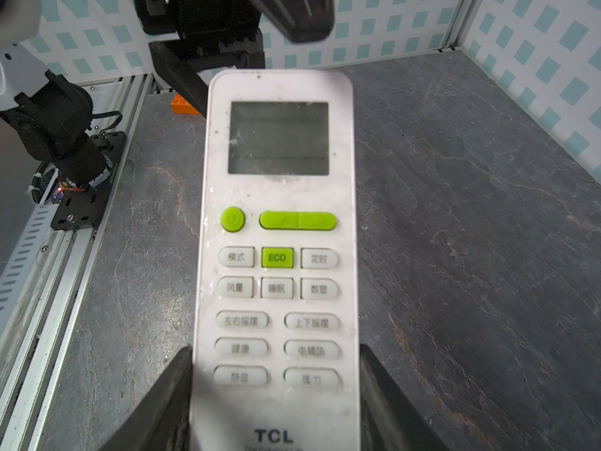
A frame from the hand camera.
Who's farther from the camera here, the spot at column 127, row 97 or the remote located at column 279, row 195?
spot at column 127, row 97
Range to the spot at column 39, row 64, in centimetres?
28.4
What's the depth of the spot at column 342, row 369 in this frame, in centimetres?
8.8
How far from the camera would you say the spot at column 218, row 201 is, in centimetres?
9.2
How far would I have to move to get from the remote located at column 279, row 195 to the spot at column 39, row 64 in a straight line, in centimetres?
40.7
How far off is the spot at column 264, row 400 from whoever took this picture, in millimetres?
84
